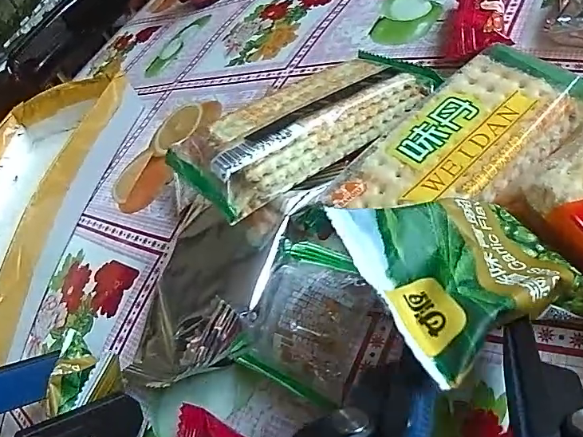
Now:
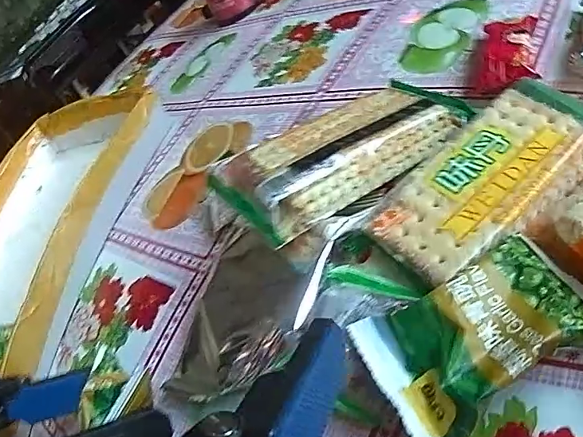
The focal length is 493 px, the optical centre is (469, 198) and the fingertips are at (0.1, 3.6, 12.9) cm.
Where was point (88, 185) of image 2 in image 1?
[57, 171]
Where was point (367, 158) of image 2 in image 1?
[327, 128]
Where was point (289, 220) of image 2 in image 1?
[244, 194]
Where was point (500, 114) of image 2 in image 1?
[469, 80]
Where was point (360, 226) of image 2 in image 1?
[318, 199]
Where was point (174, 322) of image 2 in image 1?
[137, 306]
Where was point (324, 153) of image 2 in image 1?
[282, 124]
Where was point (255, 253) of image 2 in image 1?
[213, 231]
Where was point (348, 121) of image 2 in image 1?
[309, 92]
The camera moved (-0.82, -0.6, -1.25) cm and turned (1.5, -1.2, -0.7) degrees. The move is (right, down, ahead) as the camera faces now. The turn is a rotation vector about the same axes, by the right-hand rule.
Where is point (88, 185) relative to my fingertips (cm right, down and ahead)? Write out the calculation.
Match in image 1: (57, 171)
Lens distortion: too large to triangulate
Depth by eye ≈ 23.9 cm
Right of the camera ≈ -23.6 cm
Down from the camera ≈ -0.8 cm
From the fingertips = (right, down, depth) - fingertips = (-23.6, -0.8, 23.9) - (0.1, 3.6, 12.9) = (-23.7, -4.4, 11.0) cm
Between the fingers? no
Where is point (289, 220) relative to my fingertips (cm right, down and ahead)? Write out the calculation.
Match in image 1: (244, 194)
Lens distortion: too large to triangulate
Depth by eye ≈ 16.6 cm
Right of the camera ≈ -6.4 cm
Down from the camera ≈ 0.8 cm
From the fingertips = (right, down, depth) - fingertips = (-6.4, 0.8, 16.6) - (0.1, 3.6, 12.9) = (-6.5, -2.8, 3.7) cm
Between the fingers? no
